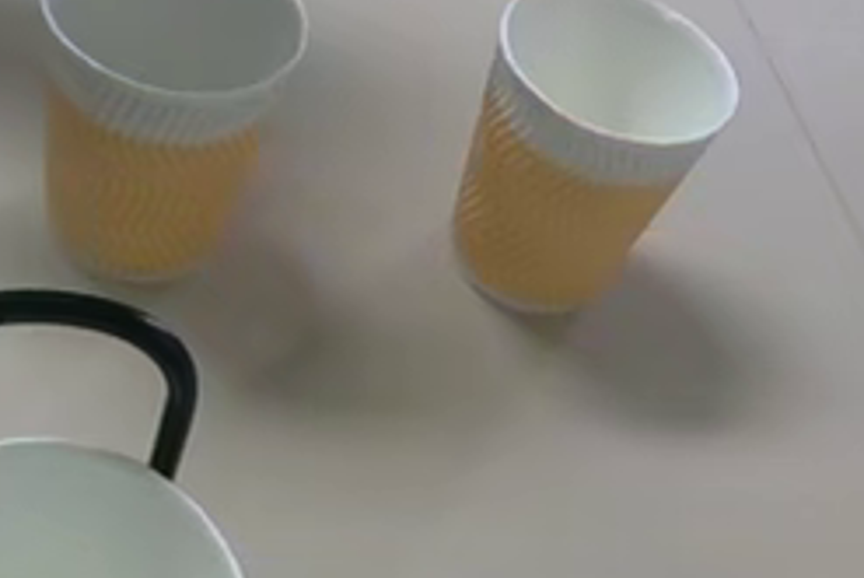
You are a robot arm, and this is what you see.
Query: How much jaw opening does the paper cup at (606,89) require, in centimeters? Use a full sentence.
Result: Width-wise, the paper cup at (606,89) comes in at 6.1 centimeters.
